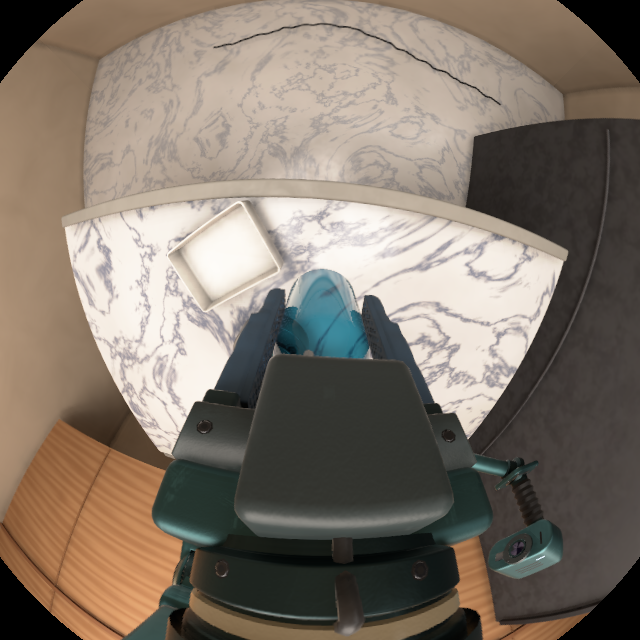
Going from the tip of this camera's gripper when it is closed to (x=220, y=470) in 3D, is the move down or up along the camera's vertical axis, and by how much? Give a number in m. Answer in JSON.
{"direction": "down", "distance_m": 0.047}

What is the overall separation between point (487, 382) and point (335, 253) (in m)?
0.561

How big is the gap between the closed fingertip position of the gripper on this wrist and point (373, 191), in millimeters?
248

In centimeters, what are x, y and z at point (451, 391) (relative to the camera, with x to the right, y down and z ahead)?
(35.7, 19.4, 56.5)

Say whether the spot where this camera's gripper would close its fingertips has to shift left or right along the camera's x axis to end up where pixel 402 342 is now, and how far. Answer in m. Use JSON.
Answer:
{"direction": "right", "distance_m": 0.038}

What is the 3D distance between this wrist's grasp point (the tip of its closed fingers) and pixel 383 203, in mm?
248

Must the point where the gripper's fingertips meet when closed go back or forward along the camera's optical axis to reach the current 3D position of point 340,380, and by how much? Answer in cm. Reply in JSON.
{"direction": "back", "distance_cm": 12.4}

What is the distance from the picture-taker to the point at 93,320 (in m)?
0.469

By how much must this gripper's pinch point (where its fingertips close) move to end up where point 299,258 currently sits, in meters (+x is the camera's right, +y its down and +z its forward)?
(-0.038, -0.093, 0.232)

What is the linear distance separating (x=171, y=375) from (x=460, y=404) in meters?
0.823

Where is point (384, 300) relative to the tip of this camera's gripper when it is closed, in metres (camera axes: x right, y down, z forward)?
(0.118, -0.024, 0.269)

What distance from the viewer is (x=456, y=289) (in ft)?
1.381

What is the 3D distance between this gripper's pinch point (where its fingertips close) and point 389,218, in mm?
273

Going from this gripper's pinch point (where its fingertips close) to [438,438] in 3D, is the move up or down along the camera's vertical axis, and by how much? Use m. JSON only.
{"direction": "down", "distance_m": 0.045}

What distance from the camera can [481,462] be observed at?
9.87 inches

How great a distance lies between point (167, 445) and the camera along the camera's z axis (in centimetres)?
76.7

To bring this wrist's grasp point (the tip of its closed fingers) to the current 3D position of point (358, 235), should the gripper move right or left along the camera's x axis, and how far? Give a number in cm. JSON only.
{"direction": "right", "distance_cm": 6.1}

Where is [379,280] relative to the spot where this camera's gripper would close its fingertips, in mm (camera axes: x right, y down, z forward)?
(104, -58, 249)

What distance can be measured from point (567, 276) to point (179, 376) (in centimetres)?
115.4

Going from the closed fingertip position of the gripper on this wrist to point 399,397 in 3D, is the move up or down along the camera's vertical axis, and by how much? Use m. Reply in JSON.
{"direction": "down", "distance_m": 0.027}
